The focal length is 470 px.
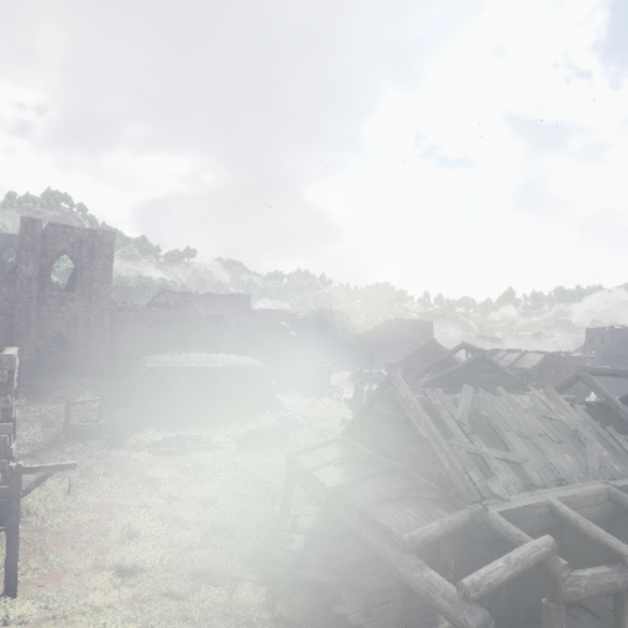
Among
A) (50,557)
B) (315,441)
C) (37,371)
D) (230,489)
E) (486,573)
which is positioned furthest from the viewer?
(37,371)

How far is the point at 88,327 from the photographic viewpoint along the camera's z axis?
3587 cm

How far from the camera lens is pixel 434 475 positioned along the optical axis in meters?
13.7

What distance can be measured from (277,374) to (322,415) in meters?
10.6

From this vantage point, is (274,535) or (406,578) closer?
(406,578)

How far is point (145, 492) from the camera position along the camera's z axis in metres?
20.3

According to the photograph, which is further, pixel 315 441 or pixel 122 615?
pixel 315 441

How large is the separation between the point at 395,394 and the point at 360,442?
3.92 meters

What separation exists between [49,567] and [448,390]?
2327 cm

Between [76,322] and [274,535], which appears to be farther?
[76,322]

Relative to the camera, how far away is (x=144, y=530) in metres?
16.6

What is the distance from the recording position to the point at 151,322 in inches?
1502

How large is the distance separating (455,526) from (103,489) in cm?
1499

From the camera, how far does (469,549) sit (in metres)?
11.9

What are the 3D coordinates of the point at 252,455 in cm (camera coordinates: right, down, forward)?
(-332, 792, 2555)

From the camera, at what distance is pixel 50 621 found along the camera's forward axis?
36.2ft

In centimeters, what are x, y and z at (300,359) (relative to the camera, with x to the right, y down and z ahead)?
(-190, 741, 7274)

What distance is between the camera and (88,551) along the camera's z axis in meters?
15.0

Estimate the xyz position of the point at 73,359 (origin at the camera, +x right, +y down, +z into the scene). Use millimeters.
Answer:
(-17603, 3539, 35392)

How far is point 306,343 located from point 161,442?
153 feet

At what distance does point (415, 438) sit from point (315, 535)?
6283 millimetres

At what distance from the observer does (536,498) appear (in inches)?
494

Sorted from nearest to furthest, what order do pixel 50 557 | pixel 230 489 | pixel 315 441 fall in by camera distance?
pixel 50 557, pixel 230 489, pixel 315 441
